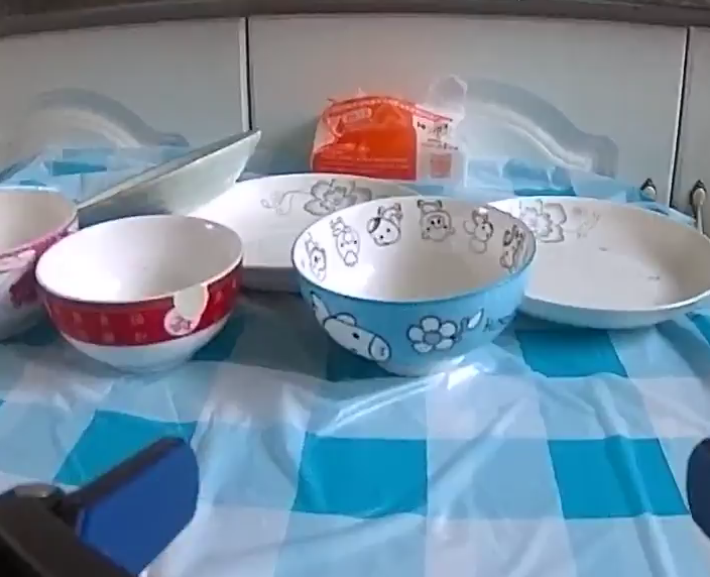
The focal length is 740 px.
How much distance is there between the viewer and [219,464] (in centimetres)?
28.5

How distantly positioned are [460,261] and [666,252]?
16.2 cm

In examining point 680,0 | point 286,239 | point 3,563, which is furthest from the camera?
point 680,0

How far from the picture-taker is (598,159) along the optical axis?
0.650m

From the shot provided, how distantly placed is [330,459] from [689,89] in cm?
51.4

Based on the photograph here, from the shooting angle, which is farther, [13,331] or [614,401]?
[13,331]

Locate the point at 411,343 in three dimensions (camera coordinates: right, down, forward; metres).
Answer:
(0.024, 0.023, 0.319)

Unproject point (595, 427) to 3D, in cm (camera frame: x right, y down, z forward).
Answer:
(9.9, 5.8, 29.8)

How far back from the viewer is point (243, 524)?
25.4 centimetres

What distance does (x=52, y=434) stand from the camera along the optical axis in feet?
0.992

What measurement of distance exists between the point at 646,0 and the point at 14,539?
633 millimetres

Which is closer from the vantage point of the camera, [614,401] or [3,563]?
[3,563]

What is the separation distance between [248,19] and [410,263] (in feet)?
1.129

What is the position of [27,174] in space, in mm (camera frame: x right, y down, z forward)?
(-313, -105, 662)

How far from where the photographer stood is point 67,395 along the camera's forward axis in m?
0.327

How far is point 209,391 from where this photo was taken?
330 mm

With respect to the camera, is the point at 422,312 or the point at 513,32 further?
the point at 513,32

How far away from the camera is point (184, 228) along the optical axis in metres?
0.397

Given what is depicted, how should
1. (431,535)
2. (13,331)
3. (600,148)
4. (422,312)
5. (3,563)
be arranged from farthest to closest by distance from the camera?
(600,148) > (13,331) > (422,312) > (431,535) > (3,563)

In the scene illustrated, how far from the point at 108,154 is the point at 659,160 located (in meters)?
0.515

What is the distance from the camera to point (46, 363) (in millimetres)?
348

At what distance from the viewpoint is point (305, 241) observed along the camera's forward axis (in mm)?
347

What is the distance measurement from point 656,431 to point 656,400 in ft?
0.079
